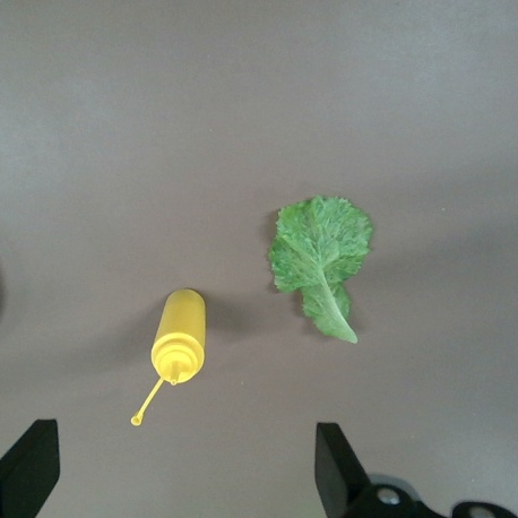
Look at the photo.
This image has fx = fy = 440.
- A vertical line sweeps across the photo from right to left. Which does it reach last, the green lettuce leaf or the yellow squeeze bottle @ 178,350?
[A] the yellow squeeze bottle [B] the green lettuce leaf
- A
- Judged from the camera's view, is the sentence 'the green lettuce leaf is not on the gripper's right' false or true?
[A] true [B] false
- B
- Suppose you stand behind the camera facing the same way. Which shoulder, right or left, is the yellow squeeze bottle @ 178,350 closer to?
[A] left [B] right
- A
